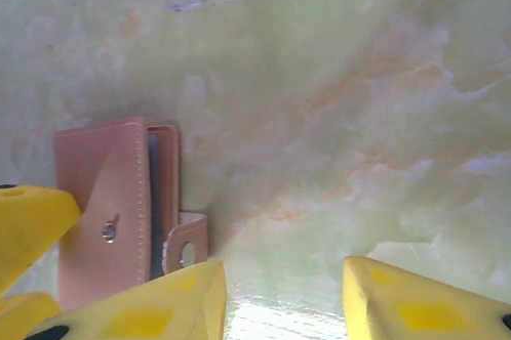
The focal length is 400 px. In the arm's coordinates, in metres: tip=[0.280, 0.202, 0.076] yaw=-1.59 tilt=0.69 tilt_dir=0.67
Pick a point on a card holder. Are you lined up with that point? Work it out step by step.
Card holder: at (114, 203)
Where the gripper would land if lowered straight down: (362, 230)
Offset right in the image ≈ -0.114 m
Offset up in the image ≈ 0.008 m
Image right, in the arm's axes = (cos(yaw), sin(yaw)) = (cos(-1.59), sin(-1.59)) = (-0.019, -1.000)
Image up, in the arm's axes = (-sin(yaw), cos(yaw)) = (1.000, -0.019)
Move = offset right × image right + offset up × image up = -0.114 × (-0.019, -1.000) + 0.008 × (1.000, -0.019) = (0.010, 0.114) m
Target = tip + move = (0.280, 0.202) + (0.010, 0.114) = (0.290, 0.316) m
Distance to move = √(0.010² + 0.114²) = 0.114 m
Lined up (within 0.02 m)? 0.114 ≥ 0.02, so no
